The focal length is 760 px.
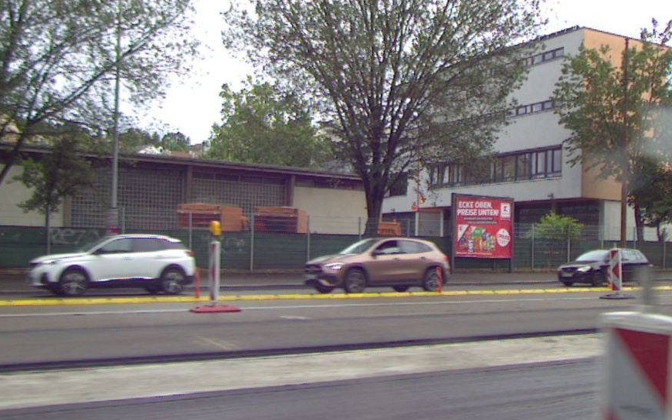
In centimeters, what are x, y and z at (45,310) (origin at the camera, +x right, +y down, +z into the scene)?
(-490, 164, 1264)

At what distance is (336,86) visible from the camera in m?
31.7

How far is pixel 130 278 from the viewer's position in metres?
20.2

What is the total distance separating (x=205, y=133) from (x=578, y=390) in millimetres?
67502

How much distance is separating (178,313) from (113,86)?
13161mm

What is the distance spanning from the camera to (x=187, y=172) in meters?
39.0

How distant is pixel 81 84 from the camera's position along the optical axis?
887 inches

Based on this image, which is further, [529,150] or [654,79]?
[529,150]

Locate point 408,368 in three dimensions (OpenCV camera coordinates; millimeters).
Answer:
(824, 1746, 8673)

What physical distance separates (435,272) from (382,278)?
1547 millimetres

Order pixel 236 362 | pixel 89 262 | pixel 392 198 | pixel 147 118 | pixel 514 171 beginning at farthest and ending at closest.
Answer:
pixel 392 198, pixel 514 171, pixel 147 118, pixel 89 262, pixel 236 362

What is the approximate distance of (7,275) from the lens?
23.3m

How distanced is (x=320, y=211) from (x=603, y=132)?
1622 cm

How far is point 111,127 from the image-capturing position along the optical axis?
76.6 feet

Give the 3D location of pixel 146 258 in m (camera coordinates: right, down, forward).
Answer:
(-5.13, 1.27, 20.41)

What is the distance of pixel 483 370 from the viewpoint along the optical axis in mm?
8647

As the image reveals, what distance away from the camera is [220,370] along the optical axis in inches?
329

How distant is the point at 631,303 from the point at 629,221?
27056 millimetres

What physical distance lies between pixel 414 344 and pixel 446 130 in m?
22.3

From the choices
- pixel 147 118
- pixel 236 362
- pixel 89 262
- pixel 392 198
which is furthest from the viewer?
pixel 392 198

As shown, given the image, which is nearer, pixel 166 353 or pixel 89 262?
pixel 166 353

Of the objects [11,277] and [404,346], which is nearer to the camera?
[404,346]

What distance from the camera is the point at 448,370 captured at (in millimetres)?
8701
